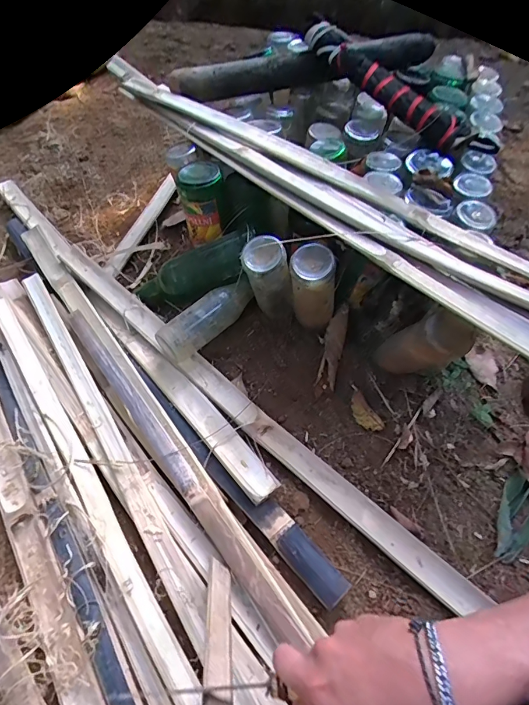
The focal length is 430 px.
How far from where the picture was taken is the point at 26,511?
0.558 m

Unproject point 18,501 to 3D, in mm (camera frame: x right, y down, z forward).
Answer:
(-329, 199, 571)

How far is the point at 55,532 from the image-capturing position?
0.541 m

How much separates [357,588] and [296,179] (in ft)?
1.750

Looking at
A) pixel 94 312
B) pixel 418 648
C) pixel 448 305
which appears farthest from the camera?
pixel 94 312

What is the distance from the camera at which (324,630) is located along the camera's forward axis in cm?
48.4

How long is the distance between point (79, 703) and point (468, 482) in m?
0.531

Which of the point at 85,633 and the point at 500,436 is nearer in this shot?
the point at 85,633

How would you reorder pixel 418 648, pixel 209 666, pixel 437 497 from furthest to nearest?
pixel 437 497, pixel 209 666, pixel 418 648

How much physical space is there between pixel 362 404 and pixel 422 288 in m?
0.215

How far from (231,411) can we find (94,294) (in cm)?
32.8

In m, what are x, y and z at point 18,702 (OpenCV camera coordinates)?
(-0.264, 0.375, 0.458)

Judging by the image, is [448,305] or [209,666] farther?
[448,305]

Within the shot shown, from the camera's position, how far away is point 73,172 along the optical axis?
1.021 meters

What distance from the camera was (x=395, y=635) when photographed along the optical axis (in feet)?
0.975

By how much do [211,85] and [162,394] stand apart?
51.2 centimetres

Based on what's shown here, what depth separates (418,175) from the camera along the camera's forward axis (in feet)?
2.030

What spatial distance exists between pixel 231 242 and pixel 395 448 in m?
0.383

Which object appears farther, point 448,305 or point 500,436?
point 500,436

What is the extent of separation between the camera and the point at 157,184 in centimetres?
97.6

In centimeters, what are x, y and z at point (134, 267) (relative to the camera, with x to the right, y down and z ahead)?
(-25.1, -16.5, 82.3)

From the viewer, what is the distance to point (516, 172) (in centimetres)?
97.3

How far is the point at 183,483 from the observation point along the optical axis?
551 millimetres
